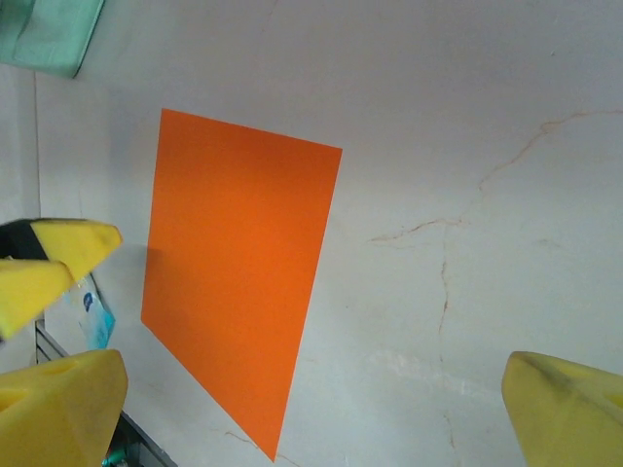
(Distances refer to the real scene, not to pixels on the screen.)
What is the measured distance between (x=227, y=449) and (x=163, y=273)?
14.8 cm

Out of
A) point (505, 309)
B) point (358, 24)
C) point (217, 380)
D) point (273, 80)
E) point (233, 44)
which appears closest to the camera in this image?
point (505, 309)

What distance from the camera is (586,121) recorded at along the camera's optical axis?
12.2 centimetres

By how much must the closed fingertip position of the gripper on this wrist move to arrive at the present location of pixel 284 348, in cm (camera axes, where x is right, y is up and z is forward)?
(-1.6, -3.5, 13.2)

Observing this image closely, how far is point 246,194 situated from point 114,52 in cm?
25.4

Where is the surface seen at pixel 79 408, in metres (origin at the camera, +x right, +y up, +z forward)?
(-0.047, -0.036, 0.077)

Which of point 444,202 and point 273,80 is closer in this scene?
point 444,202

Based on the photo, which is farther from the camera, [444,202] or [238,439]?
[238,439]

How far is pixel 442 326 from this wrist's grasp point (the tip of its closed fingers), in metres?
0.085

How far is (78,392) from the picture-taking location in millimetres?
77

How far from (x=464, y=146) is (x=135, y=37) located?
32.3 cm

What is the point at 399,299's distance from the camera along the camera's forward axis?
0.172m

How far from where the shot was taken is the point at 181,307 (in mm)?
308

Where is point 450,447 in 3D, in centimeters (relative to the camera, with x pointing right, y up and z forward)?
(5.9, -9.0, 15.9)

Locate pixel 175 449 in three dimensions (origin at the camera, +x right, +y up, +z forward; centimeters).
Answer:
(-11.6, -18.8, 32.9)

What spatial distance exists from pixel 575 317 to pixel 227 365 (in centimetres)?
21.4

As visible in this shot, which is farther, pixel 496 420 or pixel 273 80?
pixel 273 80

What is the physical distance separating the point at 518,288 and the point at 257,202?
151 mm

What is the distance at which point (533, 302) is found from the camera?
0.444 feet

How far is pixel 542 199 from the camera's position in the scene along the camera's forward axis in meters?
0.132

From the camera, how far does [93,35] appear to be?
0.408 meters

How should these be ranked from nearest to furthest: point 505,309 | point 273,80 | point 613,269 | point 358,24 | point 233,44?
point 613,269 < point 505,309 < point 358,24 < point 273,80 < point 233,44

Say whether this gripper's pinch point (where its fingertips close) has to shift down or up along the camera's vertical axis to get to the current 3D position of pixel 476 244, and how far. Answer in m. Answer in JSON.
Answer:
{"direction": "up", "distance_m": 0.029}

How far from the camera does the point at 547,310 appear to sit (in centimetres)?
13.3

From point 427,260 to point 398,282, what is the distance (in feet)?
0.059

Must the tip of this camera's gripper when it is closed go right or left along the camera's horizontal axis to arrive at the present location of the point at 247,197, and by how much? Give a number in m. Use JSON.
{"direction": "left", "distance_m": 0.040}

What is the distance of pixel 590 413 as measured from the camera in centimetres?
6.7
